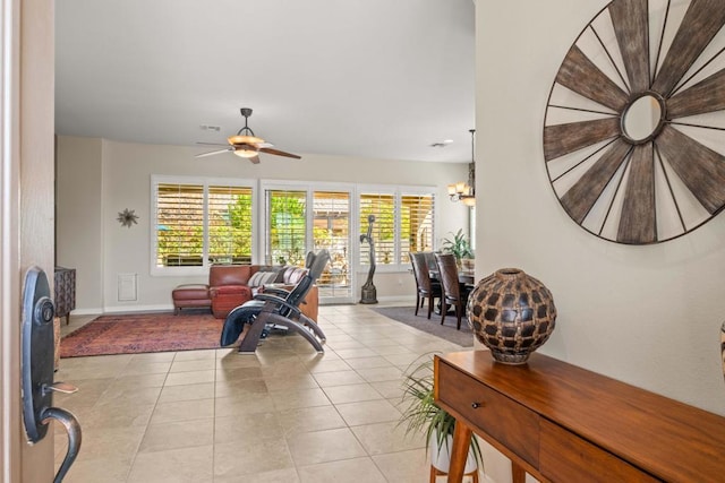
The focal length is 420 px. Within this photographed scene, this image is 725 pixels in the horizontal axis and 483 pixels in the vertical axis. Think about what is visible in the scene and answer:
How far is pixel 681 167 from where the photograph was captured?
1260 mm

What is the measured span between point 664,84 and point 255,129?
19.9ft

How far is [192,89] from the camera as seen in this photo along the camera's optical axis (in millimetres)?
4852

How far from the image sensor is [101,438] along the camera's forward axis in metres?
2.64

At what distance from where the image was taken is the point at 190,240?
7.75 meters

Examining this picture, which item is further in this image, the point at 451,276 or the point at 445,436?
the point at 451,276

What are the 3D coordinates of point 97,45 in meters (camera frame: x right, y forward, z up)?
(-2.36, 3.77, 1.75)

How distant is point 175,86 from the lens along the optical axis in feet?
15.6

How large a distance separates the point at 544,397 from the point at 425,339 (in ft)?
13.9

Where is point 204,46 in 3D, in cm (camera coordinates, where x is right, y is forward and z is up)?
(-142, 379, 175)

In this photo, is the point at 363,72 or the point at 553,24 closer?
the point at 553,24

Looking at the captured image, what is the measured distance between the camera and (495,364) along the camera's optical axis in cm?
153

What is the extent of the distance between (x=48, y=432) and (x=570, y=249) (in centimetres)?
168

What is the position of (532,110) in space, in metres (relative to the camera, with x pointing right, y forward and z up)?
(0.75, 1.87, 0.58)

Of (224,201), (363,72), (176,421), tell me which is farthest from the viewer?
(224,201)

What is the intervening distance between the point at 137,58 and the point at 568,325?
4.32m

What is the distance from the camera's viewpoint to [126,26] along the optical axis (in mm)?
3447

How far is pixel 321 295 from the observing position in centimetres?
853

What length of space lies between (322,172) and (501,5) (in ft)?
21.8

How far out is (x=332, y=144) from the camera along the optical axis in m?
7.60

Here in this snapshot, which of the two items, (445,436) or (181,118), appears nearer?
(445,436)

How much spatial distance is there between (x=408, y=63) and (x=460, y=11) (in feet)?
3.24

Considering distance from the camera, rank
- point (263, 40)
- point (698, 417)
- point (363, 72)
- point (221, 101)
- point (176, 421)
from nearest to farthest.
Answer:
point (698, 417)
point (176, 421)
point (263, 40)
point (363, 72)
point (221, 101)
